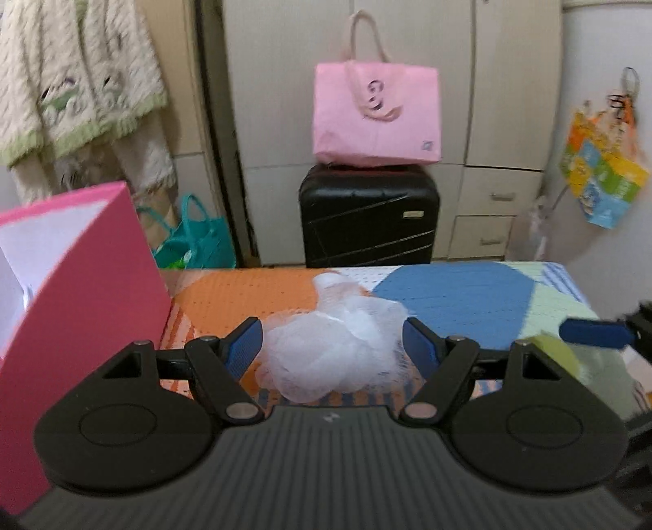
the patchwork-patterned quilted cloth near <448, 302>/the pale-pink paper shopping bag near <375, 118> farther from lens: the pale-pink paper shopping bag
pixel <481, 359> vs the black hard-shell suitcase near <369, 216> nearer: pixel <481, 359>
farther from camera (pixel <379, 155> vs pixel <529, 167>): pixel <529, 167>
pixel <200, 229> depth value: 0.879 metres
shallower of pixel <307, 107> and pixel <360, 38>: pixel <360, 38>
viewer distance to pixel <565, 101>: 0.671 metres
